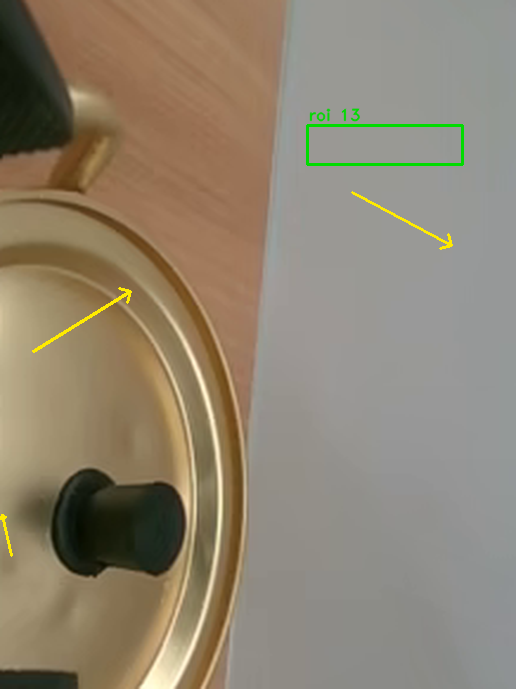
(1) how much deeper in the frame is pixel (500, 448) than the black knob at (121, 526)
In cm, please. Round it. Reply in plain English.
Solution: Measured from the camera, pixel (500, 448) sits behind the black knob at (121, 526) by 17 cm.
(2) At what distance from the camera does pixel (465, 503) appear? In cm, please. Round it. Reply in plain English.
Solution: The scene depth at pixel (465, 503) is 39 cm.
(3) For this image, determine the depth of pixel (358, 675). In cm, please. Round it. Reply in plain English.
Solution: The depth of pixel (358, 675) is 39 cm.
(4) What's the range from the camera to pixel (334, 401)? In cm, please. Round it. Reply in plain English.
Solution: Pixel (334, 401) has a depth from the camera of 43 cm.
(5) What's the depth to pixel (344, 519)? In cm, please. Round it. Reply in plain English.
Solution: In this image, the depth of pixel (344, 519) is roughly 41 cm.
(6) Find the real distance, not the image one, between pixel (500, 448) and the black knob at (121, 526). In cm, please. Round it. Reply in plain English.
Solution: The real-world distance between pixel (500, 448) and the black knob at (121, 526) is approximately 21 cm.
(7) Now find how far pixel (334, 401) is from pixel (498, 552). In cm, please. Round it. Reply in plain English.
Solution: From pixel (498, 552) to pixel (334, 401) it is 10 cm.
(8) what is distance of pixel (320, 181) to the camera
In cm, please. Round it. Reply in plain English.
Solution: Pixel (320, 181) sits 45 cm from the camera.
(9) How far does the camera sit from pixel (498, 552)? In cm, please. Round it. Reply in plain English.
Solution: From where the picture was taken, pixel (498, 552) is about 37 cm away.
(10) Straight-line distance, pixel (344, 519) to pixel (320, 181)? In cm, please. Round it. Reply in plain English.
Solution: As the crow flies, pixel (344, 519) to pixel (320, 181) is 16 cm.
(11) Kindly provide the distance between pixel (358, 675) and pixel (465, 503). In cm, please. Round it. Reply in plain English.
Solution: Taking depth into account, pixel (358, 675) and pixel (465, 503) are 9 cm apart.
